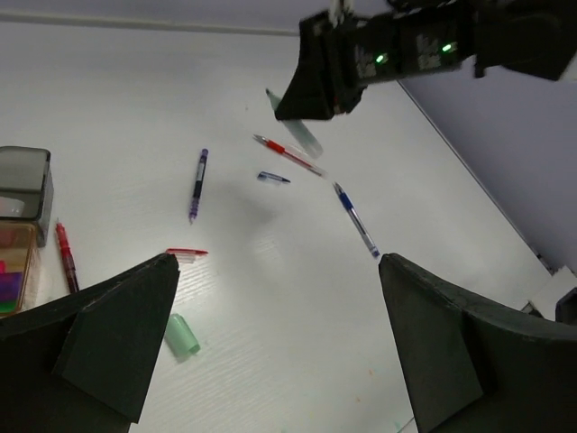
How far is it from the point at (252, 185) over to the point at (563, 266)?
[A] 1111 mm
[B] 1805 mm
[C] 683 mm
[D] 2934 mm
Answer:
C
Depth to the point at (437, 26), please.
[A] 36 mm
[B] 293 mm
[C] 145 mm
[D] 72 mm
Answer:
B
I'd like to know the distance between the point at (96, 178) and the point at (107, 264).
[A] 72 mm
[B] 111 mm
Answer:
B
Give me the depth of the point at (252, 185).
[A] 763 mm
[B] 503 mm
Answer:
B
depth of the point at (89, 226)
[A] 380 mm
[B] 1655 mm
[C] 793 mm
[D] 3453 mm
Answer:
A
